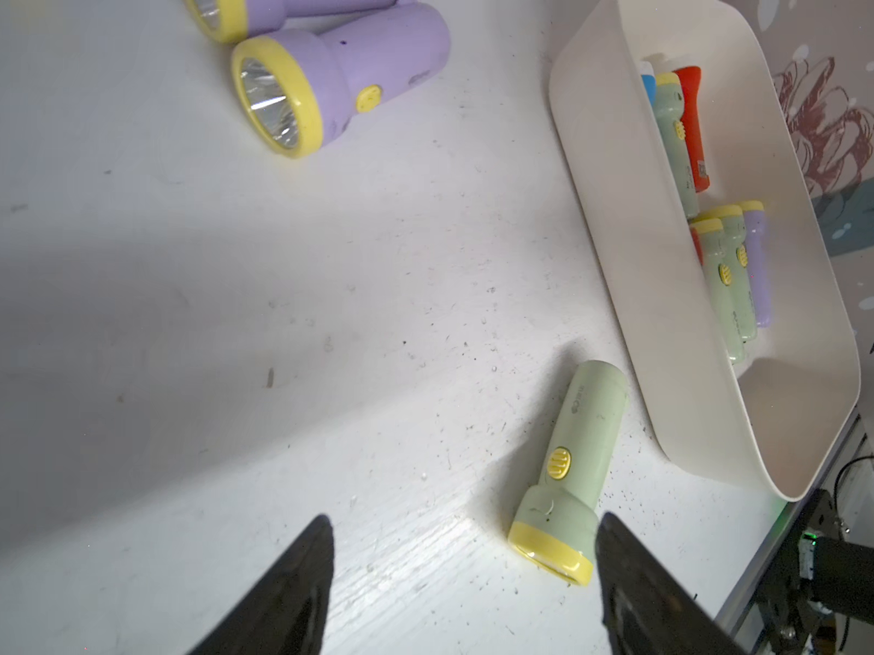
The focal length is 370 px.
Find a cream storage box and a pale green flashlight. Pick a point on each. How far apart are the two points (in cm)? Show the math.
Cream storage box: pixel (610, 197), depth ≈ 27.0 cm
Pale green flashlight: pixel (574, 465), depth ≈ 21.2 cm
Offset in the image plane ≈ 16.8 cm
Depth offset = 27.0 - 21.2 = 5.8 cm
Straight-line distance = √(offset in the image plane² + depth offset²) = √(16.8² + 5.8²) = 17.8 cm
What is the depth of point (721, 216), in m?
0.343
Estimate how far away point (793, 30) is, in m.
0.527
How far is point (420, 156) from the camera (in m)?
0.231
